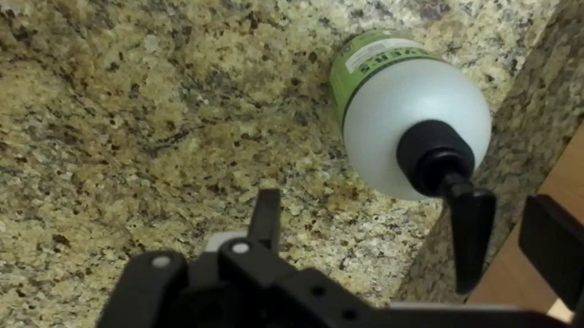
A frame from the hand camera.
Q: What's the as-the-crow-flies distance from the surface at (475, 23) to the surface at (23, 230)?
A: Straight line: 36.2 centimeters.
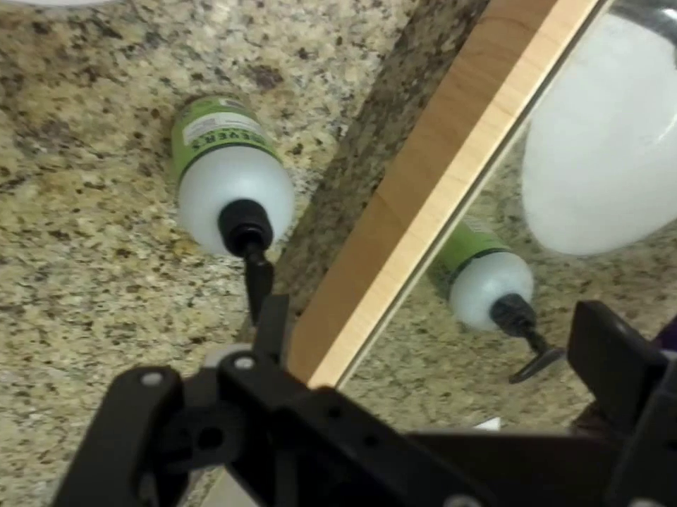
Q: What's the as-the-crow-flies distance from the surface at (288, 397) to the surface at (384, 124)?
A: Straight line: 29.7 centimeters.
